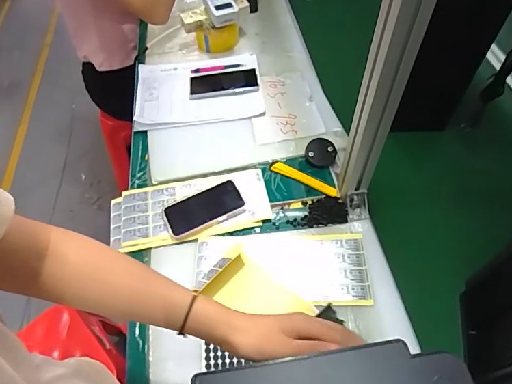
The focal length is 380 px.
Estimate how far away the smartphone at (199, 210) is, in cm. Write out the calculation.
Opposite edges: (167, 226), (240, 193)
Physical size across the view ≈ 15.0 cm
Apparent size = sqrt((240 - 167)^2 + (226 - 193)^2) = 80 px
Depth = focal length * physical size / apparent size = 380 * 15.0 / 80 = 71.2 cm
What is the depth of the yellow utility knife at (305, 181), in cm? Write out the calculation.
Opposite edges: (270, 165), (339, 196)
Physical size across the view ≈ 14.4 cm
Apparent size = sqrt((339 - 270)^2 + (196 - 165)^2) = 76 px
Depth = focal length * physical size / apparent size = 380 * 14.4 / 76 = 72.0 cm
